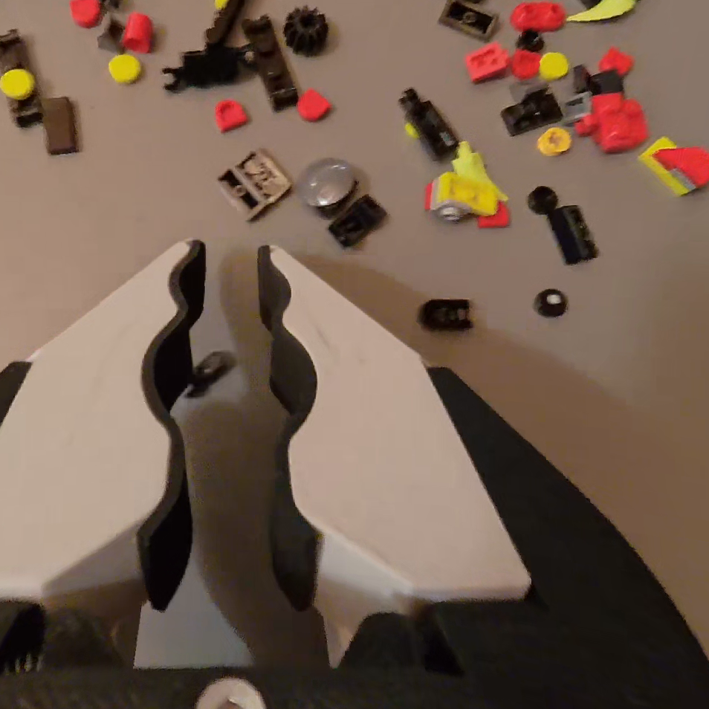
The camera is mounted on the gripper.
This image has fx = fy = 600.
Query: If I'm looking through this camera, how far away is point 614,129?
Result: 18.2 centimeters
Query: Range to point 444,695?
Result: 5.6 centimeters
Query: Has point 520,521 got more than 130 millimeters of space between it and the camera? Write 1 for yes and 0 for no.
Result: 0
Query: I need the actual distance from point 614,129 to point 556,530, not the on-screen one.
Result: 14.2 centimeters
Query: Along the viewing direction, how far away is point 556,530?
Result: 7.8 centimeters
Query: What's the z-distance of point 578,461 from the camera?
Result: 17.6 centimeters
